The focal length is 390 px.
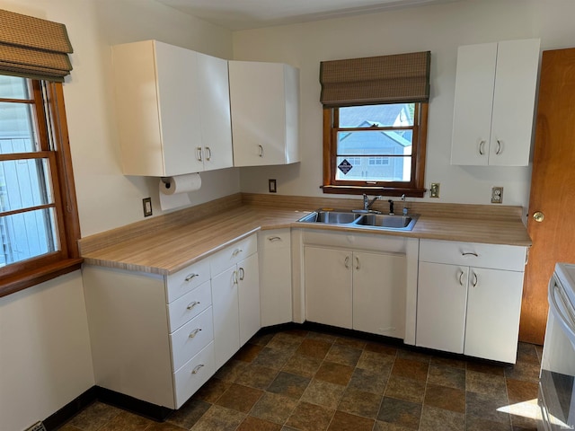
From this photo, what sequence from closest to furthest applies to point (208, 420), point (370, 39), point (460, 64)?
point (208, 420) → point (460, 64) → point (370, 39)

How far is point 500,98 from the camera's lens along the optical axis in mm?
2527

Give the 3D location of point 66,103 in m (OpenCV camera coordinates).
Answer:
(-1.18, -0.60, 2.11)

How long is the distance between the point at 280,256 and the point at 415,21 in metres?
2.02

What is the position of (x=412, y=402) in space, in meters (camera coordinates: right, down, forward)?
(0.73, 1.10, 2.30)

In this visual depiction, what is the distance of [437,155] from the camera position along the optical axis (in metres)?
3.03

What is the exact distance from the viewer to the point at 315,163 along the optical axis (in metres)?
3.43

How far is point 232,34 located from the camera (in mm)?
3490

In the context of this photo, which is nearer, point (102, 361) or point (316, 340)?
point (102, 361)

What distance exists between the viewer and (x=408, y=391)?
2.40 metres

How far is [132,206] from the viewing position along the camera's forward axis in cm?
256

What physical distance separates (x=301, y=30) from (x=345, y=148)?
1.04 m

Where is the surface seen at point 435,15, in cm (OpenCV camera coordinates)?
(107, -145, 286)

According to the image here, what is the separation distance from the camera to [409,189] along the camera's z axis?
10.3 feet

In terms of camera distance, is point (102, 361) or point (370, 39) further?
point (370, 39)

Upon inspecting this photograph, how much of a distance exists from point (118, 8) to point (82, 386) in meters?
2.24

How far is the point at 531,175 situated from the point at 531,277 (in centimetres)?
73

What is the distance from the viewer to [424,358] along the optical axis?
2.74 m

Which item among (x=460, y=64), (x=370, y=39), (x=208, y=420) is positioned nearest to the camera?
(x=208, y=420)

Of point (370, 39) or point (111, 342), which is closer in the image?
point (111, 342)

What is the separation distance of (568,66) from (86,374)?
356 centimetres

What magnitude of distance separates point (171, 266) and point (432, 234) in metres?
1.66

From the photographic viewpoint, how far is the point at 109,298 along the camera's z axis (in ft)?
7.21
